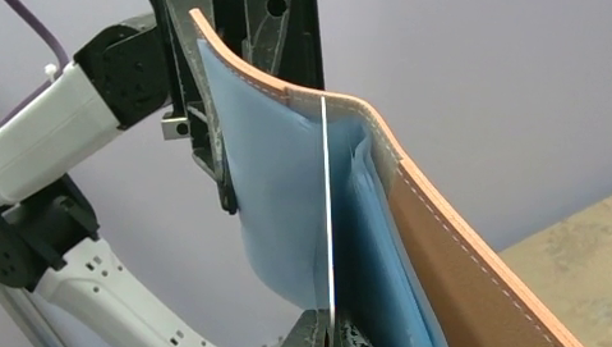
Work out how far point (221, 251) is from the camera's viewpoint. [cm] Answer in JSON.
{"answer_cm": 81.5}
Please tell me the depth of point (542, 87) as seen from the camera. [cm] Answer in JSON.
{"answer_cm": 81.2}
Tell me if point (176, 238) is beyond 200 centimeters from the camera. Answer in JSON.
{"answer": false}
So which is further, point (175, 94) or point (254, 167)? Answer in JSON.
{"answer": "point (175, 94)"}
Estimate the distance between the camera and point (199, 156). [cm] Answer in JSON.
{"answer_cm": 25.1}
